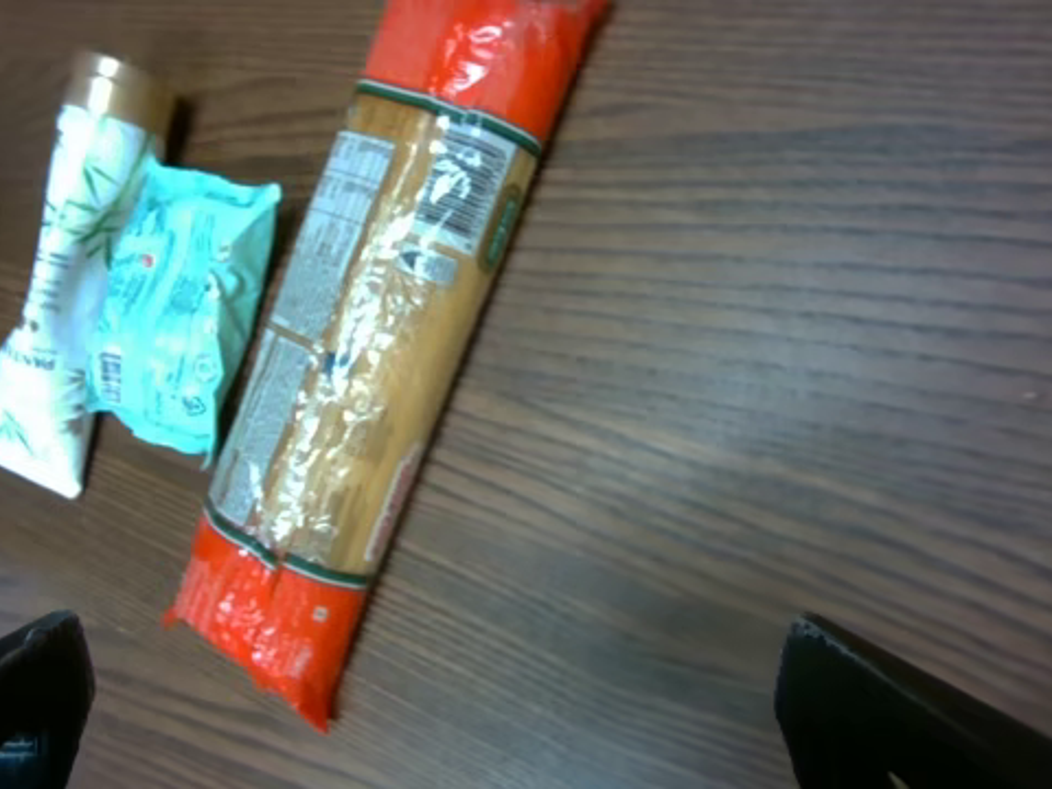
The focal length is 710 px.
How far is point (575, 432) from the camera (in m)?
0.270
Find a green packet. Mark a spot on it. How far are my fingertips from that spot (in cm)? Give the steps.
Where the fingertips would meet: pixel (428, 652), depth: about 9.5 cm
Green packet: pixel (189, 259), depth: about 31.8 cm
Ahead = object depth - fingertip depth = 31.8 - 9.5 = 22.3 cm
Right of the fingertips: about -10.7 cm
Down from the fingertips: about -9.4 cm
Total distance = sqrt(ahead^2 + right^2 + down^2) = sqrt(22.3^2 + (-10.7)^2 + (-9.4)^2) = 26.5 cm
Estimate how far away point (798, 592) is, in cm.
23.5
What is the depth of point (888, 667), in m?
0.075
